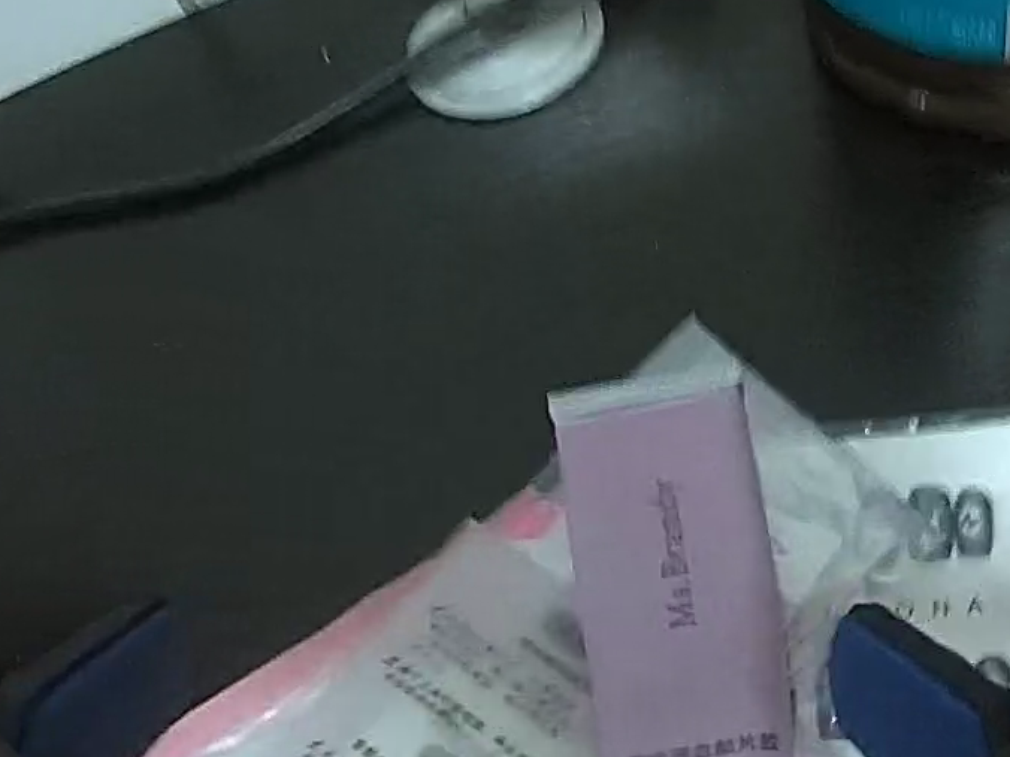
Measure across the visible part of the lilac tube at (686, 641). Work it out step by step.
True size ≈ 3.4 cm
Edges: (587, 658), (782, 625)
Size in the image = √((782 - 587)² + (658 - 625)²) = 198 px
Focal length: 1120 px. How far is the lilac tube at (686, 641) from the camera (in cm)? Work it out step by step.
Depth = focal length · true size / size in the image = 1120 · 3.4 / 198 = 19.2 cm
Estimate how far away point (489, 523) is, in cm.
21.7
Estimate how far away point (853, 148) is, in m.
0.257
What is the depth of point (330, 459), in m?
0.253
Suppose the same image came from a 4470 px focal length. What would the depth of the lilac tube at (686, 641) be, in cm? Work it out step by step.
Depth = focal length · true size / size in the image = 4470 · 3.4 / 198 = 76.8 cm
